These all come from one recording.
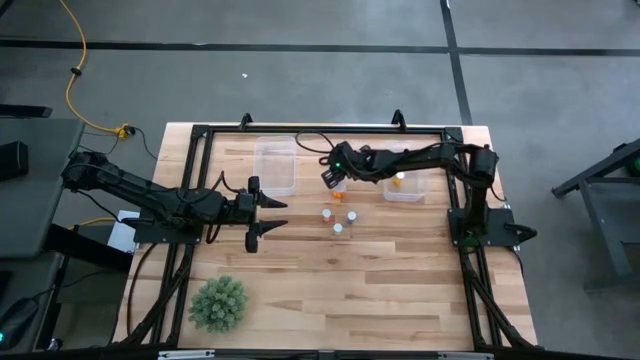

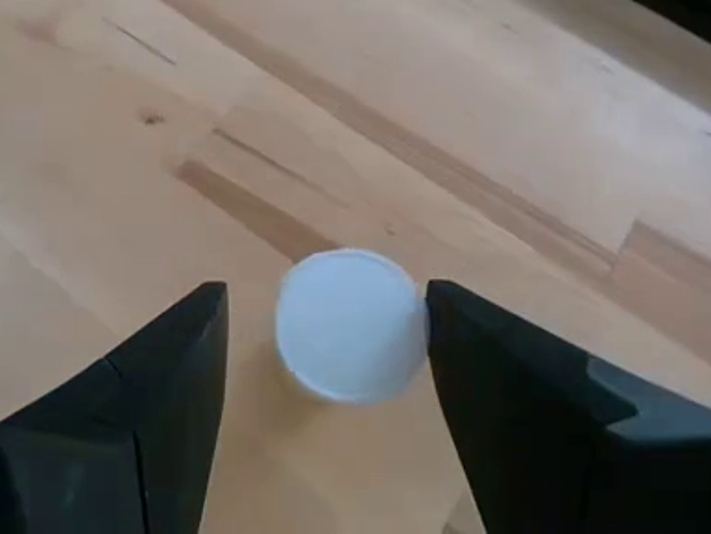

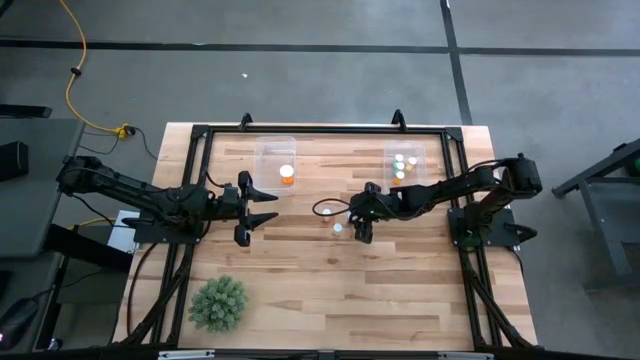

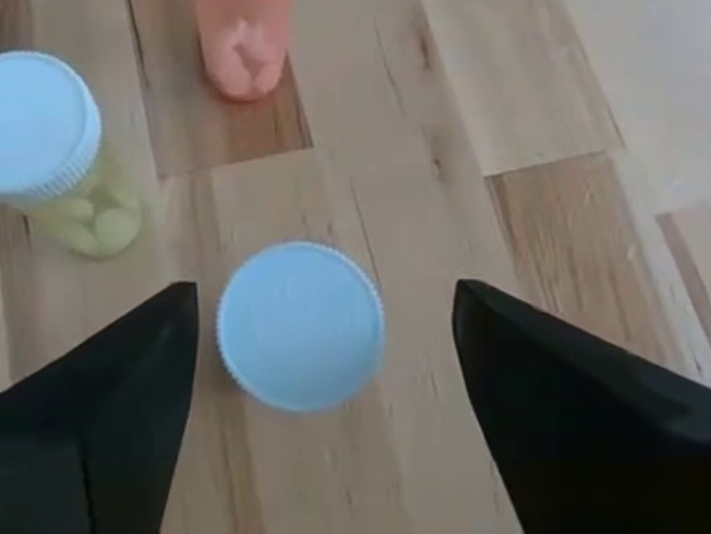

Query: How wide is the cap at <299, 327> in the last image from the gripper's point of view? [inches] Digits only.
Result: 1
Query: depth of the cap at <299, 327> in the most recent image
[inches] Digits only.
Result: 4
